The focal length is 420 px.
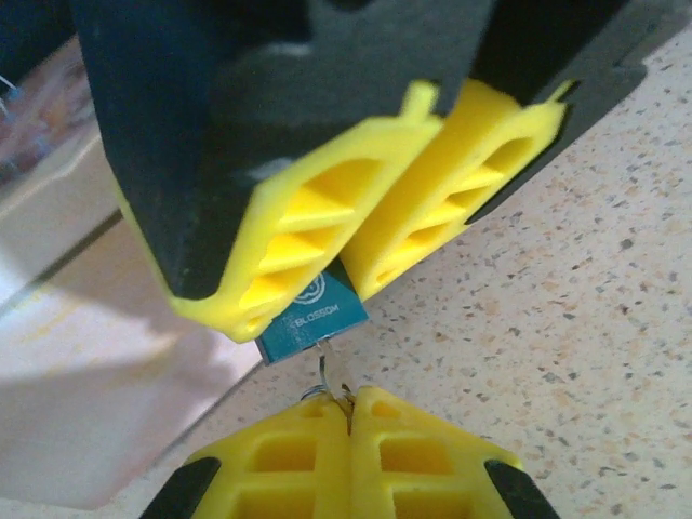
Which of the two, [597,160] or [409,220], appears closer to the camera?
[409,220]

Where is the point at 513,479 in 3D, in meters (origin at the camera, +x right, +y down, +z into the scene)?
(0.024, 0.031, 0.059)

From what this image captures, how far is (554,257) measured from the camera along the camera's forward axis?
145 mm

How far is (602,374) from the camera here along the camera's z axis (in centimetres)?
12.3

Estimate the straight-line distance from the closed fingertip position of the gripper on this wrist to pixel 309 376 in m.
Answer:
0.07

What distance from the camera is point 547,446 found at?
0.12 meters

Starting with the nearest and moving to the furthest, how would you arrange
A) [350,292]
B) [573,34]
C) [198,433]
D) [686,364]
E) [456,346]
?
[573,34]
[350,292]
[686,364]
[456,346]
[198,433]

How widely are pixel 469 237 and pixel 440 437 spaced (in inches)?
4.15

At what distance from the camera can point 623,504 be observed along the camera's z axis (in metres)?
0.11

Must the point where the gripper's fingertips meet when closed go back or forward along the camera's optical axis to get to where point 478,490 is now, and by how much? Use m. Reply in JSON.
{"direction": "back", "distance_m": 0.037}

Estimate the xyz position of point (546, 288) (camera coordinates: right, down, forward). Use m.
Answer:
(0.068, 0.010, 0.141)

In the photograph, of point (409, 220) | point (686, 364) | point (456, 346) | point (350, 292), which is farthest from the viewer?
point (456, 346)

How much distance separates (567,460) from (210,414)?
5.32 inches

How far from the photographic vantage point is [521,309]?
0.466 ft

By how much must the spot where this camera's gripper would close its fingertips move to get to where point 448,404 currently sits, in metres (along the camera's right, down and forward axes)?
(0.032, 0.014, 0.045)

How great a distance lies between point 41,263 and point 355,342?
0.11 m

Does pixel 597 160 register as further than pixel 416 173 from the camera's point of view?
Yes

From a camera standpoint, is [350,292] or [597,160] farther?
[597,160]

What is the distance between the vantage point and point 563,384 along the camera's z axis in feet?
0.41

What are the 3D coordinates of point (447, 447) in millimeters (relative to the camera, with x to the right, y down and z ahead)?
(16, 30, 67)

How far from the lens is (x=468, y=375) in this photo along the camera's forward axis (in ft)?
0.46

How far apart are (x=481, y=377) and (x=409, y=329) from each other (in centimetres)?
3.1

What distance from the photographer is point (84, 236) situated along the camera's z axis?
92mm

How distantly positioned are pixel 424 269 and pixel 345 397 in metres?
0.09

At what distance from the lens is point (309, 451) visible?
0.07 metres

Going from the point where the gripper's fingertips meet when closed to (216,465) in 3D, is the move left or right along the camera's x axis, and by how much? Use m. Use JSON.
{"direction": "left", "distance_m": 0.021}
